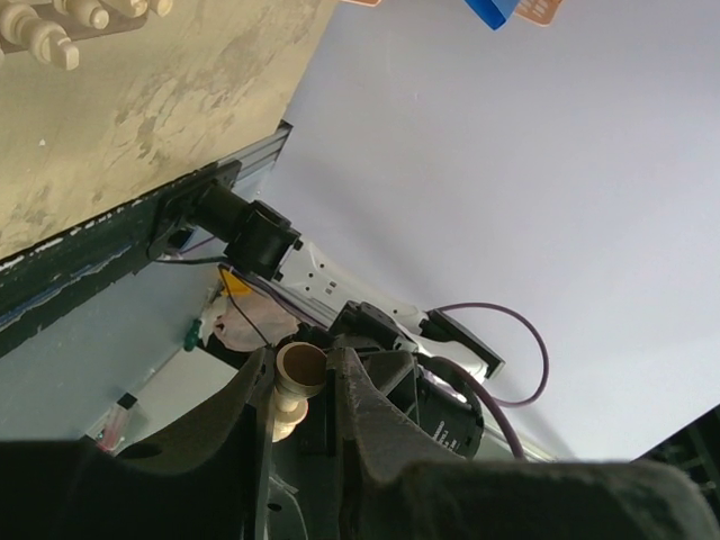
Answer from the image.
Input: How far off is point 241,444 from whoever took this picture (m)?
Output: 0.073 m.
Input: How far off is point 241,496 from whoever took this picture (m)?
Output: 0.058 m.
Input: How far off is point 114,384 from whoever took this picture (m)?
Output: 0.796 m.
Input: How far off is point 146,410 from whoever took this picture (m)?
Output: 1.020 m.
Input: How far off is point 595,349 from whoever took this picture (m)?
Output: 0.921 m.
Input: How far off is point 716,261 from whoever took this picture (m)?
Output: 0.807 m.
